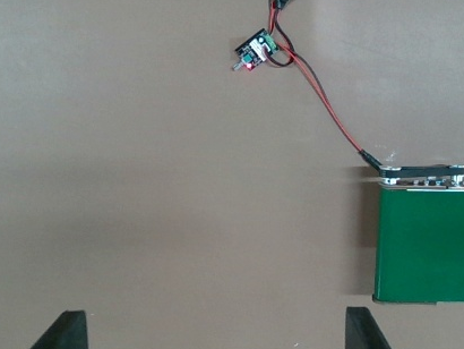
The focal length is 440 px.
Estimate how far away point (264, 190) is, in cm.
62.3
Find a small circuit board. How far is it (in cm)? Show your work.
Location: (259, 47)
Endpoints: (233, 67), (272, 38)
Size in pixels = sqrt((272 - 233)^2 + (67 - 38)^2) = 49 px
Actual size ≈ 6.5 cm
Depth = focal length * actual size / size in pixels = 440 * 6.5 / 49 = 58.4 cm
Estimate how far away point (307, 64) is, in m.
0.600
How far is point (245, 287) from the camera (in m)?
0.641
